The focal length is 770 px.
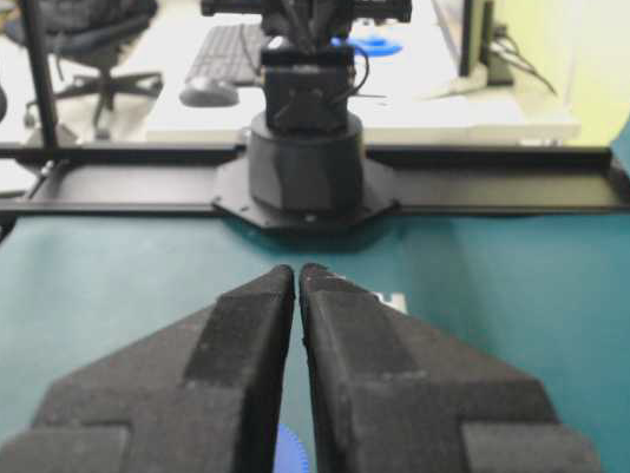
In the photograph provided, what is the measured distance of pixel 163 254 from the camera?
0.643m

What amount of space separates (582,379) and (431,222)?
0.754 feet

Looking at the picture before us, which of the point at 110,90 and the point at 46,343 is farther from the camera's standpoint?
the point at 110,90

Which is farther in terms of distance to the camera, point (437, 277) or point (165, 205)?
point (165, 205)

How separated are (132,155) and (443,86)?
46.9 cm

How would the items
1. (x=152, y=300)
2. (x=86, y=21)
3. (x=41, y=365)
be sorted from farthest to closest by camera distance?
(x=86, y=21), (x=152, y=300), (x=41, y=365)

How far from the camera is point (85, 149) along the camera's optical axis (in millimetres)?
819

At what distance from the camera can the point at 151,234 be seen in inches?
26.48

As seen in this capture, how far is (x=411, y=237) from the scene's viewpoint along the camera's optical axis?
668mm

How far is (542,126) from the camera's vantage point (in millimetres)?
986

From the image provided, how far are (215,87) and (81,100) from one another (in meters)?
2.480

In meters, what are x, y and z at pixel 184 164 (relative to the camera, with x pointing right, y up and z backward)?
(-0.138, 0.076, -0.818)

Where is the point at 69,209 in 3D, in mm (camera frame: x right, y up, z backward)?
(-228, 25, -711)

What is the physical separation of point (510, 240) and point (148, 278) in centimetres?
30.9

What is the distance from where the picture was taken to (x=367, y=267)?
0.622 m

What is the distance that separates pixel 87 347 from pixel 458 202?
37.0cm

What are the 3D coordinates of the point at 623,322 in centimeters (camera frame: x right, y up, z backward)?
(22.5, -6.3, -55.7)

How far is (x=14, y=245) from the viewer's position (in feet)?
2.160

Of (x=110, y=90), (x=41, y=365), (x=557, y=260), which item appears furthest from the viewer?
(x=110, y=90)

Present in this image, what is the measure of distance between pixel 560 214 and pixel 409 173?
155 mm

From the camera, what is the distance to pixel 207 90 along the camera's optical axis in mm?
1041

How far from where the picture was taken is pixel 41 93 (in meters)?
0.790

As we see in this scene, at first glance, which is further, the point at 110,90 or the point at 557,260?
the point at 110,90
